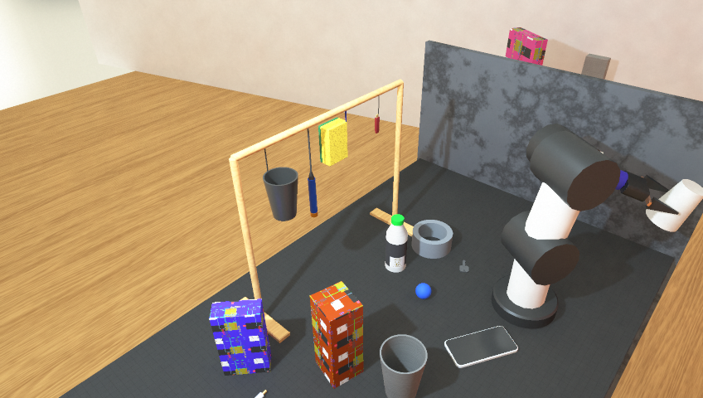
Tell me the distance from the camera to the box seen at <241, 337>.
0.914 meters
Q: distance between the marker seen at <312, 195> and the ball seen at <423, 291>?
0.342 meters
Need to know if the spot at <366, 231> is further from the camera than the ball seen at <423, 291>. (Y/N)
Y
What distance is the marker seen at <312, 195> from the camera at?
1.046 meters
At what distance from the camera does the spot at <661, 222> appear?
1.061 meters
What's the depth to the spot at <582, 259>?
1.246 meters
